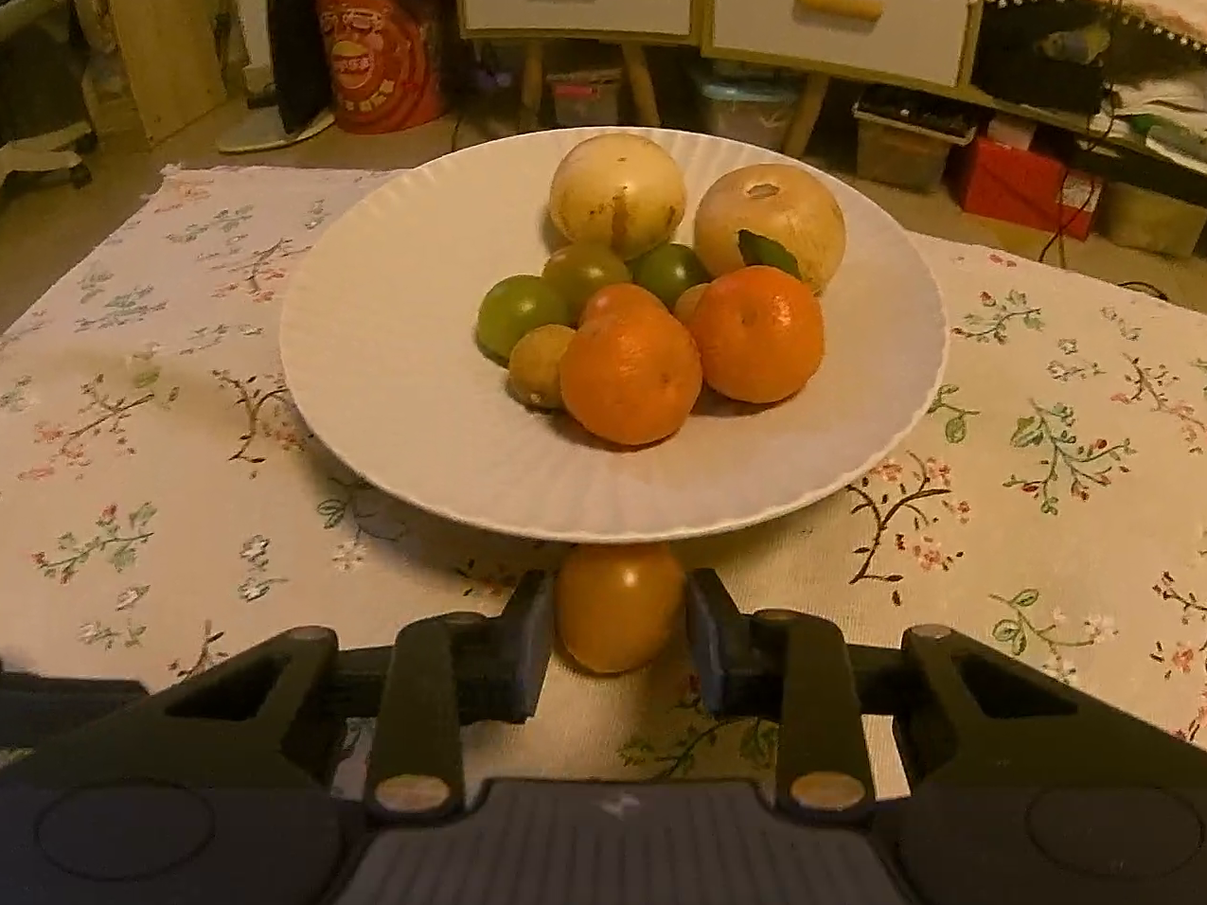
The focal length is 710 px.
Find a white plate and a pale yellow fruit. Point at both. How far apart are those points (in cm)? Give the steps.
White plate: pixel (389, 377), depth ≈ 20.2 cm
Pale yellow fruit: pixel (773, 202), depth ≈ 21.0 cm
Difference in the image plane ≈ 12.9 cm
Depth difference = 21.0 - 20.2 = 0.8 cm
Total distance = √(difference in the image plane² + depth difference²) = √(12.9² + 0.8²) = 12.9 cm
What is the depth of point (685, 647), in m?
0.17
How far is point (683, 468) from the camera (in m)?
0.18
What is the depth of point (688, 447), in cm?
18.9
